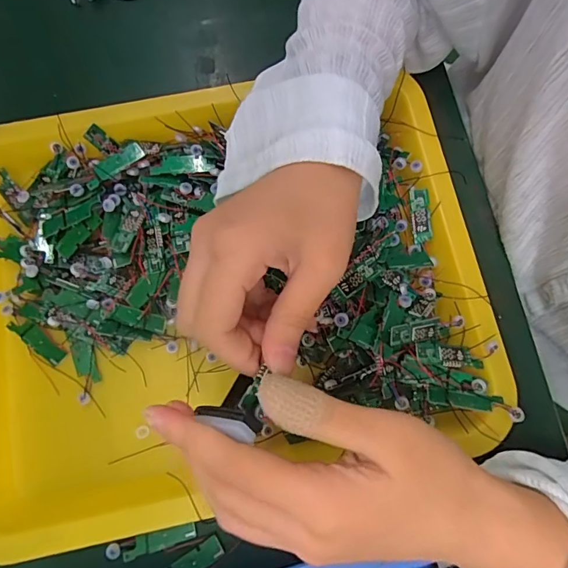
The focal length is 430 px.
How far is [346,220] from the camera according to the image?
196 millimetres

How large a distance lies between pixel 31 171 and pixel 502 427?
0.35 m

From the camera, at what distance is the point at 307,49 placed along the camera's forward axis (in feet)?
0.78

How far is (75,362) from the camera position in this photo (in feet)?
0.93

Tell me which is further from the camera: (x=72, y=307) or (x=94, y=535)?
(x=72, y=307)

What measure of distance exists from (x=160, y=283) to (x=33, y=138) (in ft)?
0.44

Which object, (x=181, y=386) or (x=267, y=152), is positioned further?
(x=181, y=386)

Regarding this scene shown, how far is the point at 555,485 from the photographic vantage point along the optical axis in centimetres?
20.2

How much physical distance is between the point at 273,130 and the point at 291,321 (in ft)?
0.35

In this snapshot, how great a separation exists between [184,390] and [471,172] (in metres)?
0.25

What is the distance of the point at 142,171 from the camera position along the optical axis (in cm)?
28.5

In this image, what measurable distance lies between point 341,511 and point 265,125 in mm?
186

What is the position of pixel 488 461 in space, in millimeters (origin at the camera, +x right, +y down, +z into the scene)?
(114, 97, 251)

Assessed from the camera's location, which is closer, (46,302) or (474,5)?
(474,5)

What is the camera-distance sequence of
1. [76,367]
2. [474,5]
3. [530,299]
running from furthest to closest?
[530,299]
[76,367]
[474,5]

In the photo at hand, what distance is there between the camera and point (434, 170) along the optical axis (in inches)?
11.10

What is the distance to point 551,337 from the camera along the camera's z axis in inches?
12.26

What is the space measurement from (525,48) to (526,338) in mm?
186

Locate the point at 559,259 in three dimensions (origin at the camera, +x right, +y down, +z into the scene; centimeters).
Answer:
(17.0, -1.6, 26.9)

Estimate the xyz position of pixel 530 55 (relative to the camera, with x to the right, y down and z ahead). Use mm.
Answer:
(136, -126, 231)

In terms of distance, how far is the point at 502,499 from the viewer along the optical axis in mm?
184

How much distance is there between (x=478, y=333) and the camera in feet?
0.88

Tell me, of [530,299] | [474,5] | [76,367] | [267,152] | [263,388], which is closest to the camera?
[263,388]
